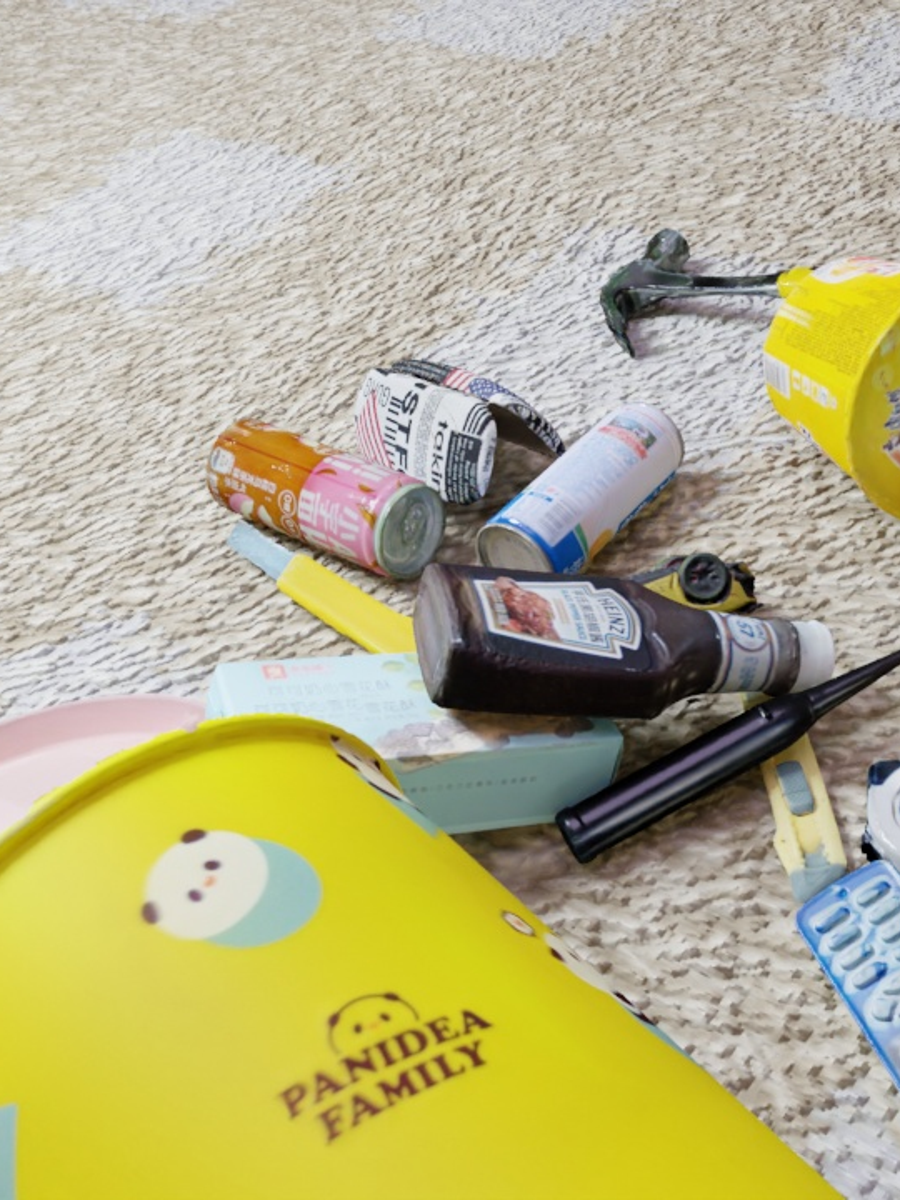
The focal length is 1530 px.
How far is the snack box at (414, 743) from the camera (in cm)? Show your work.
Edge pixels: (214, 667), (589, 796)
True size across the line of sight ≈ 17.7 cm
Size in pixels = √((589 - 214)² + (796 - 667)²) = 397 px
Depth = focal length × true size / size in pixels = 1530 × 17.7 / 397 = 68.2 cm
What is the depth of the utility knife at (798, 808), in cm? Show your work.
Edge pixels: (778, 753), (822, 889)
True size across the line of sight ≈ 6.7 cm
Size in pixels = √((822 - 778)² + (889 - 753)²) = 143 px
Depth = focal length × true size / size in pixels = 1530 × 6.7 / 143 = 71.7 cm
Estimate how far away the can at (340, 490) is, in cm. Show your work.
Edge pixels: (212, 448), (440, 543)
True size across the line of sight ≈ 14.3 cm
Size in pixels = √((440 - 212)² + (543 - 448)²) = 247 px
Depth = focal length × true size / size in pixels = 1530 × 14.3 / 247 = 88.6 cm
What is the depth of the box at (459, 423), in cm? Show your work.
Edge pixels: (386, 367), (554, 458)
True size across the line of sight ≈ 11.4 cm
Size in pixels = √((554 - 386)² + (458 - 367)²) = 191 px
Depth = focal length × true size / size in pixels = 1530 × 11.4 / 191 = 91.3 cm
